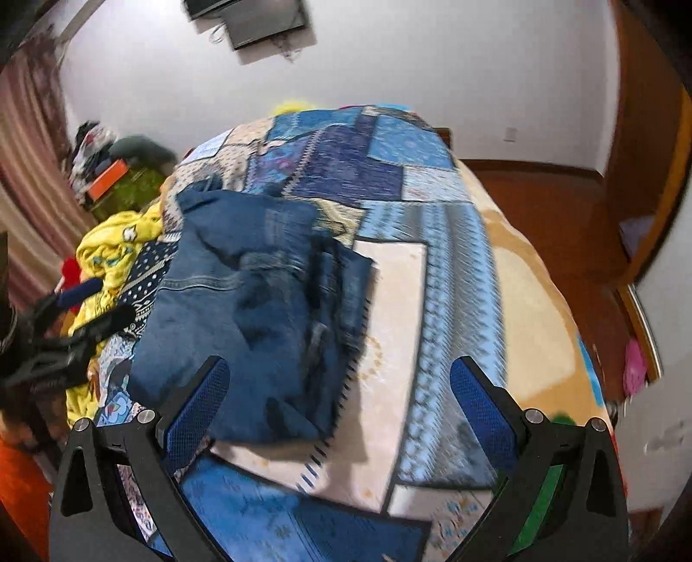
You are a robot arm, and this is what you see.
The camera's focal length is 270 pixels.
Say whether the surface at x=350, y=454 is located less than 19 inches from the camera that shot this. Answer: yes
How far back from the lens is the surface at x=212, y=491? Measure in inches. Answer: 6.2
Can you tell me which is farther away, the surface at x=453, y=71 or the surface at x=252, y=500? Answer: surface at x=453, y=71
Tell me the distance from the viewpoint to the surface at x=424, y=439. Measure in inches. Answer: 7.5
